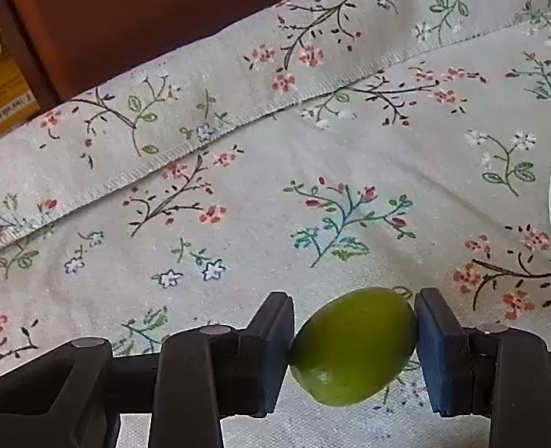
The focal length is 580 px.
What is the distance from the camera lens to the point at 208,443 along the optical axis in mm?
72

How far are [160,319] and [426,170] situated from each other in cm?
12.6

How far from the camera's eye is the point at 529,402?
0.076 metres

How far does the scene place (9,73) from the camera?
412 mm

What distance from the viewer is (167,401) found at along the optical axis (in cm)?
8.1

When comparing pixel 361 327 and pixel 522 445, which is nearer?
pixel 522 445

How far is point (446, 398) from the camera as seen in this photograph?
105mm

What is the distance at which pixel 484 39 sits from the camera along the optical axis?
0.987ft

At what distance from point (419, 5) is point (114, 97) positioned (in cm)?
16.6

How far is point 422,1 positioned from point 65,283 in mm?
229

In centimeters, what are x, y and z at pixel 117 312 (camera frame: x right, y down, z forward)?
(-6.5, 3.7, 23.1)

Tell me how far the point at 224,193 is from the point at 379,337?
14.0cm

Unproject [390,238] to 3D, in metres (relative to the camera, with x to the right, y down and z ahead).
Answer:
(0.045, 0.006, 0.225)

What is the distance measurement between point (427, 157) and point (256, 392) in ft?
0.551

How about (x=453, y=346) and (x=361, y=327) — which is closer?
(x=453, y=346)

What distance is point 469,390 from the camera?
0.103m

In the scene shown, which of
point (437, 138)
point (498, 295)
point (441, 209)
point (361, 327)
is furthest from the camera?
point (437, 138)

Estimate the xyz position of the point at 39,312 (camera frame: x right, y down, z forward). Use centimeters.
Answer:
(-10.3, 4.0, 23.7)

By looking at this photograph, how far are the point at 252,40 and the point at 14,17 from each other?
4.76 inches

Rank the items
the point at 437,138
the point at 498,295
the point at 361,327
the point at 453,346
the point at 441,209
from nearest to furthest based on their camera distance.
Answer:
the point at 453,346
the point at 361,327
the point at 498,295
the point at 441,209
the point at 437,138

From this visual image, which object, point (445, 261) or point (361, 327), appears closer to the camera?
point (361, 327)

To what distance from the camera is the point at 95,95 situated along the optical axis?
267 millimetres

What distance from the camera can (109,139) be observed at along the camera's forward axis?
10.45 inches
